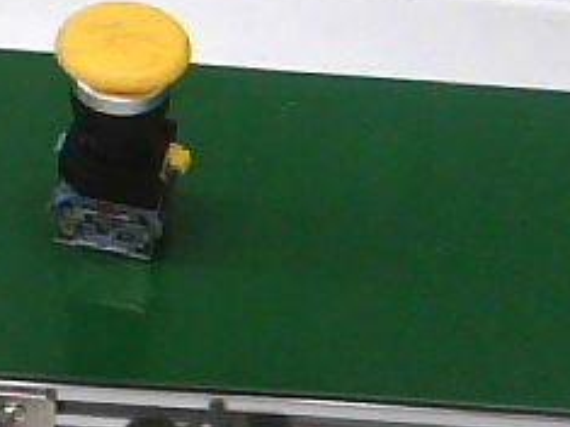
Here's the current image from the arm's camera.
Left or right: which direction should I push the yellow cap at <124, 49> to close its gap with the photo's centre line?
right

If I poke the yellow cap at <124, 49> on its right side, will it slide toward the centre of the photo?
no

